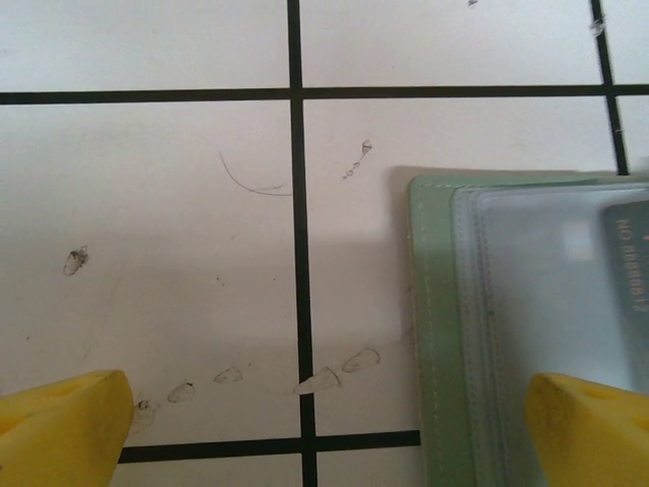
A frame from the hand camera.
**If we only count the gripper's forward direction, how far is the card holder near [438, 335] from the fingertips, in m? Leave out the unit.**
0.019

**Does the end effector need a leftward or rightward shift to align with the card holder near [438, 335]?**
right

